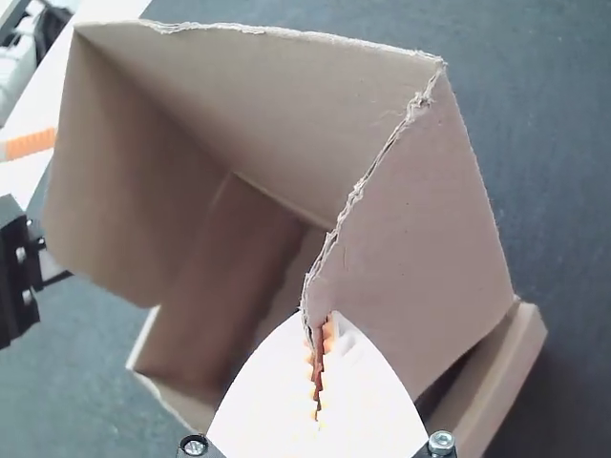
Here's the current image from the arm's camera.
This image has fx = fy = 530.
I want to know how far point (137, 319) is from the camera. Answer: about 393 mm
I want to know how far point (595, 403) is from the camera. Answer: about 234 mm
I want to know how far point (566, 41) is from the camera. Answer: about 322 mm
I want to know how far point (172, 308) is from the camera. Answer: about 285 mm
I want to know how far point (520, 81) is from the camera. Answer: about 327 mm
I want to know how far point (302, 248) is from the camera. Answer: about 343 mm
